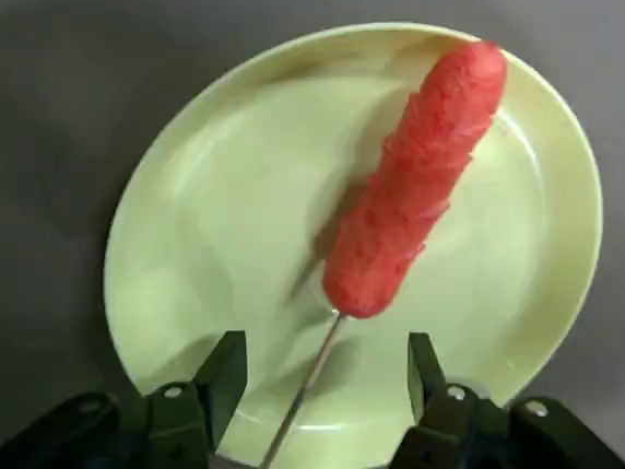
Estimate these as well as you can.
<question>how far left right up down to get on the yellow plate near column 219, row 249
[A] right 3.7 cm, down 3.9 cm
[B] left 3.7 cm, up 3.9 cm
[C] right 3.7 cm, up 3.9 cm
[D] left 3.7 cm, down 3.9 cm</question>
<answer>[B]</answer>
<question>The gripper should point straight at the sausage near column 422, row 178. How far must it move in each in-plane direction?
[A] right 2.9 cm, up 6.4 cm
[B] right 2.9 cm, down 6.4 cm
[C] left 2.9 cm, up 6.4 cm
[D] left 2.9 cm, down 6.4 cm</question>
<answer>[A]</answer>
